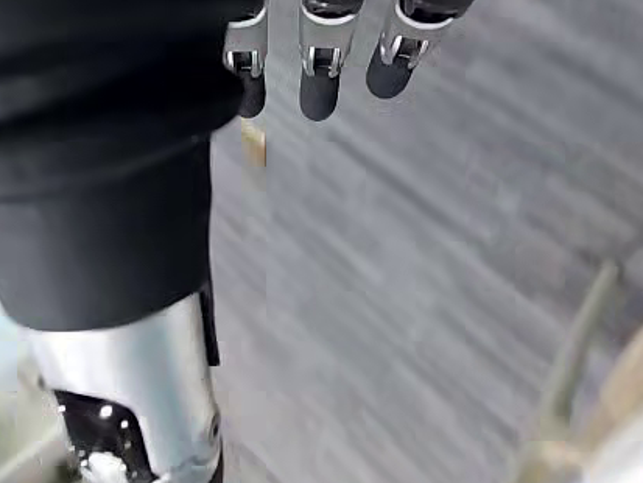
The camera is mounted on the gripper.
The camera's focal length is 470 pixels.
**Pick the nearer of the surface at <481, 77> and the surface at <494, 427>.**
surface at <481, 77>

**Estimate the true distance between the surface at <343, 2> and the surface at <481, 77>. In mm, please. Leave out the unit.**
713

**What distance is there between the surface at <494, 427> and the surface at <484, 362>, in mm? Leave out the unit.**
234

**From the camera, how far is the surface at <559, 173>, in mm? Leave out the unit.**
795

**How far off is the surface at <435, 250> from whoever took this picture, in mm? Leave out the unit.**
1051

**Range to the surface at <186, 5>, in mm? Leave out the unit.**
46

